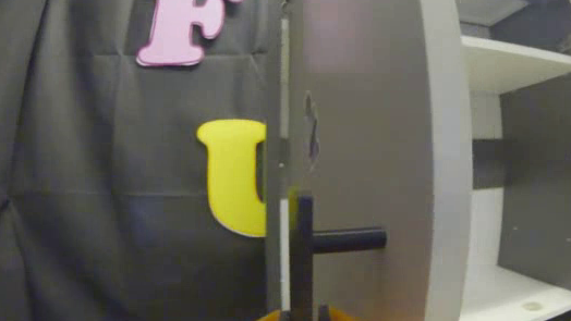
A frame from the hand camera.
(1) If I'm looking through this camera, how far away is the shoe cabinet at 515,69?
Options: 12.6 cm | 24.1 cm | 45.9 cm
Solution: 45.9 cm
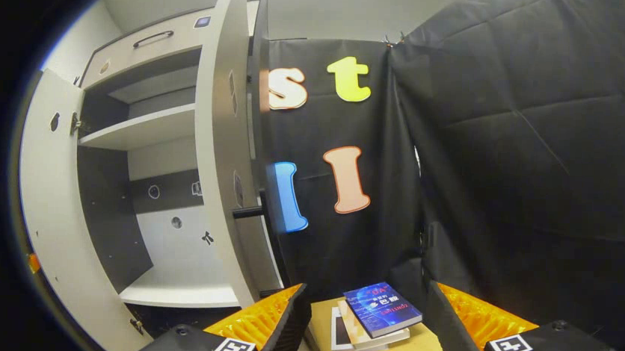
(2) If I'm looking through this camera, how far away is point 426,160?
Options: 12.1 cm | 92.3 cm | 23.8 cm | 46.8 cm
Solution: 92.3 cm
